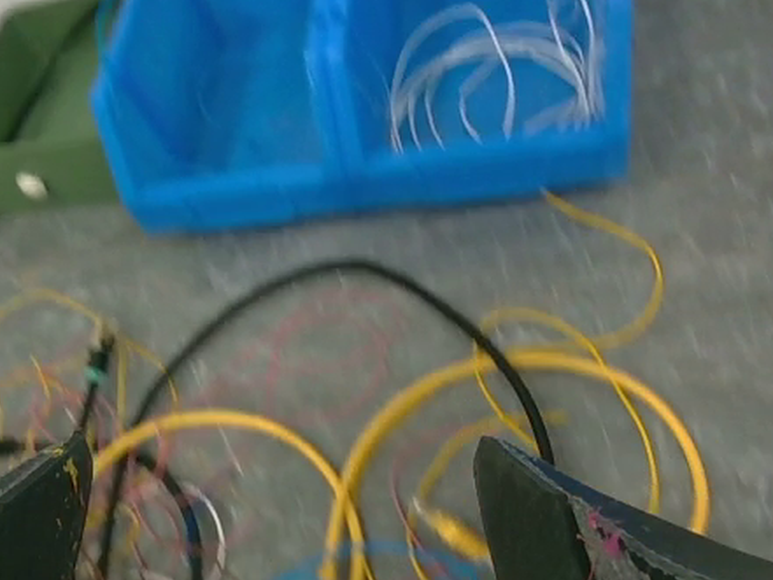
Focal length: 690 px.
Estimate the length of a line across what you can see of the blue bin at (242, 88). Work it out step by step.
True size ≈ 30.4 cm
Edge pixels: (95, 84), (630, 84)
Size in the image = 630 - 95 = 535 px
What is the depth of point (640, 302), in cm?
36.3
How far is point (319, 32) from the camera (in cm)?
37.8
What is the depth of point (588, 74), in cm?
41.6
